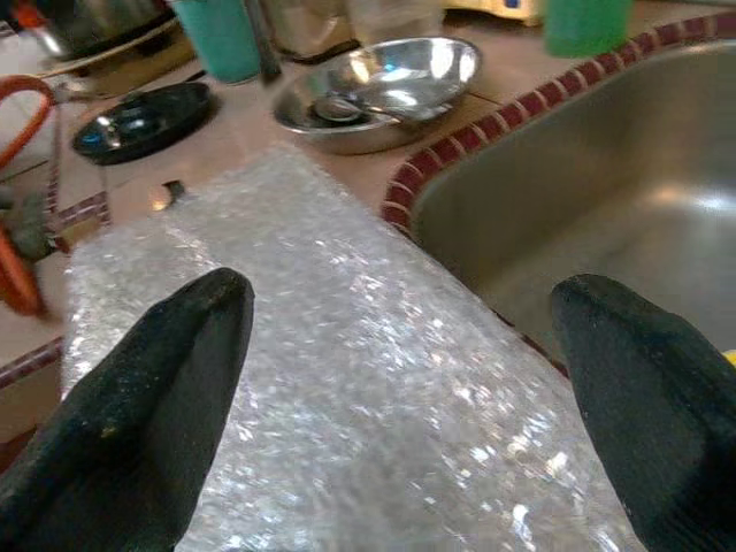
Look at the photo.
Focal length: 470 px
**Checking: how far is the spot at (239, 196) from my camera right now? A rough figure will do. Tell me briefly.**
301 millimetres, roughly.

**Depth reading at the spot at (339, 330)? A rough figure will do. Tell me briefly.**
Looks like 183 millimetres.

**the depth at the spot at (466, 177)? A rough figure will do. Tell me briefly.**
Around 316 millimetres.

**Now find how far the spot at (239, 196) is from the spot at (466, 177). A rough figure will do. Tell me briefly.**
Around 152 millimetres.

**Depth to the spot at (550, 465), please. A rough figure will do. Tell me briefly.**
Approximately 120 millimetres.

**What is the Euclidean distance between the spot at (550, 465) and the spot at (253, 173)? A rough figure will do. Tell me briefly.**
roughly 267 millimetres

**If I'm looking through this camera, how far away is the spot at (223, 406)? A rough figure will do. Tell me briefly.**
About 84 millimetres.

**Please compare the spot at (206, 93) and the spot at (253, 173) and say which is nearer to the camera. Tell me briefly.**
The spot at (253, 173), I think.

